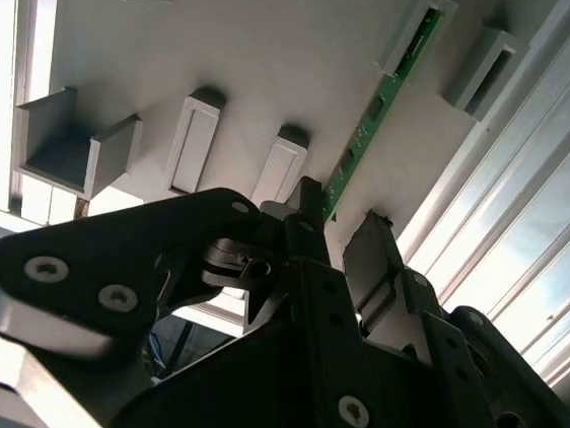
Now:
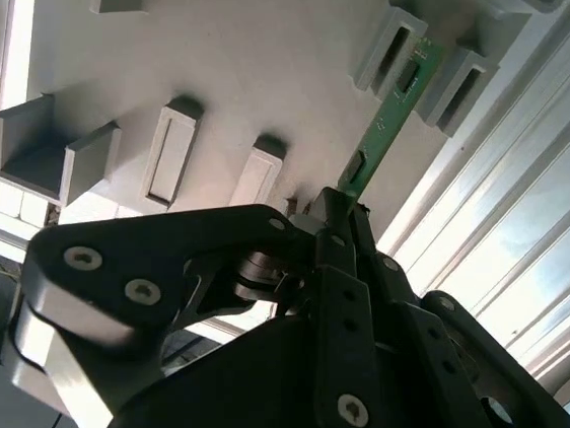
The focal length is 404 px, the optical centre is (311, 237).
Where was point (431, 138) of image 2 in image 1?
[458, 118]
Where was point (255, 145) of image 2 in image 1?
[278, 134]
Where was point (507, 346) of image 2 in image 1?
[542, 334]
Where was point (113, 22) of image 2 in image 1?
[134, 13]
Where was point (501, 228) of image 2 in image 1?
[531, 210]
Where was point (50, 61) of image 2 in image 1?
[72, 55]
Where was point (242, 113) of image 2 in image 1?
[265, 100]
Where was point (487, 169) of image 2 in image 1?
[515, 149]
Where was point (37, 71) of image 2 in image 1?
[59, 66]
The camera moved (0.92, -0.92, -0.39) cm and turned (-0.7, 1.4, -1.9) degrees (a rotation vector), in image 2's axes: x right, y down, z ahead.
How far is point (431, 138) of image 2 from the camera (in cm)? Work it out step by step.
In image 1: (458, 118)
Lens distortion: small
Without the rotation = (458, 118) rotated by (0.7, -1.4, 1.9) degrees = (451, 118)
Parallax in x = 451 - 431 = 20 px
Pixels from centre = 451 - 311 = 140 px
Depth = (focal length * move right - pixels from centre * move ahead) / parallax = (404 * 0.92 - 140 * (-0.39)) / 20 = (371.68 - (-54.6)) / 20 = 426.28 / 20 = 21.3 cm
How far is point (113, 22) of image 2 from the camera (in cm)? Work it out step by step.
In image 1: (134, 13)
Lens distortion: small
Without the rotation = (134, 13) rotated by (0.7, -1.4, 1.9) degrees = (129, -2)
Parallax in y = -2 - 22 = -24 px
Pixels from centre = -2 - 237 = -239 px
Depth = (focal length * move down - pixels from centre * move ahead) / parallax = (404 * (-0.92) - (-239) * (-0.39)) / (-24) = (-371.68 - 93.21) / (-24) = -464.89 / (-24) = 19.4 cm
